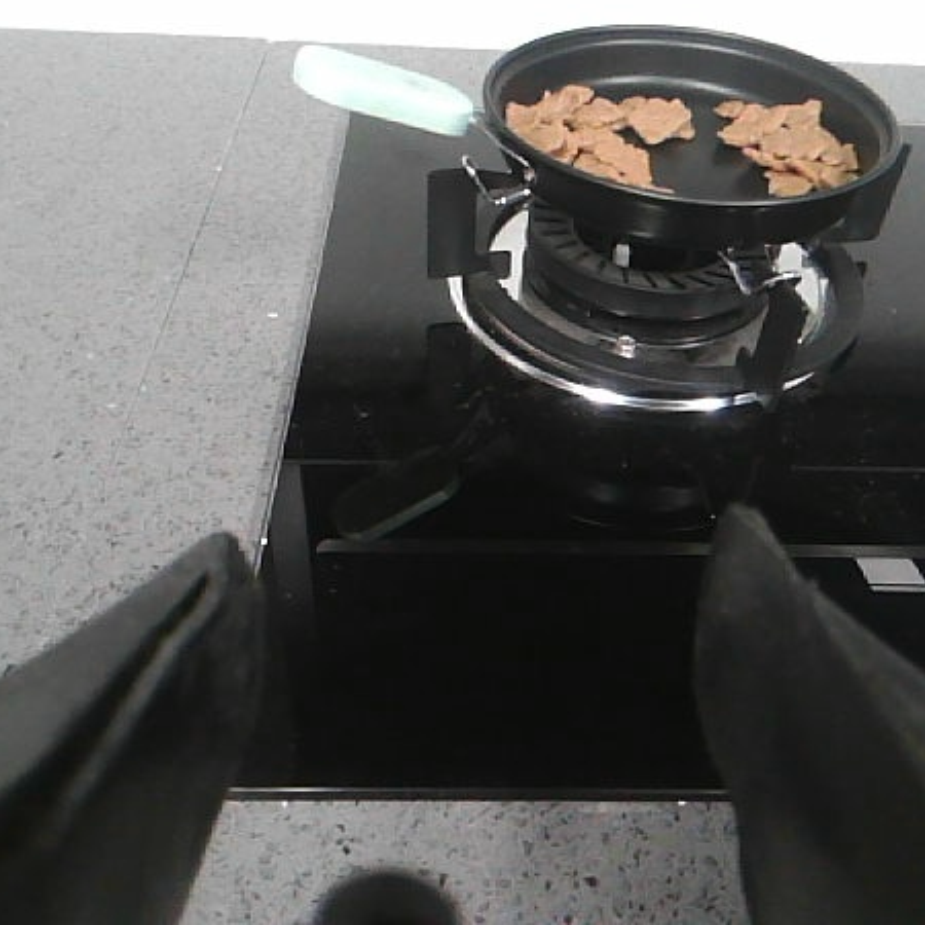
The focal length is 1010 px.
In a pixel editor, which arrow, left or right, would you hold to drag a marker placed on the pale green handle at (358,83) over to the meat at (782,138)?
right
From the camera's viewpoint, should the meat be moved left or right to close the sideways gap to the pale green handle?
left
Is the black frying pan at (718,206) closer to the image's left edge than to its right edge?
no
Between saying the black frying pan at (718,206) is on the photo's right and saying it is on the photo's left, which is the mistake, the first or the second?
the second
